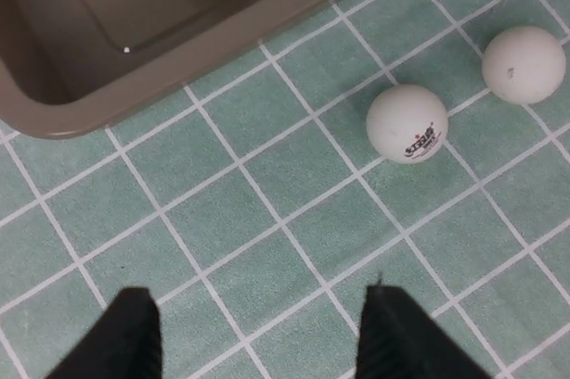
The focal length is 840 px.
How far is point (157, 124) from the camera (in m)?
0.45
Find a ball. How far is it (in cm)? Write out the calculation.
Location: (408, 112)
Endpoints: (367, 124), (447, 124)
Apparent size = 447 - 367 = 80 px
True size ≈ 3.9 cm
Distance = focal length · true size / apparent size = 840 · 3.9 / 80 = 41.0 cm
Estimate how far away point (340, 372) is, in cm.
39.9
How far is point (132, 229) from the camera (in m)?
0.42
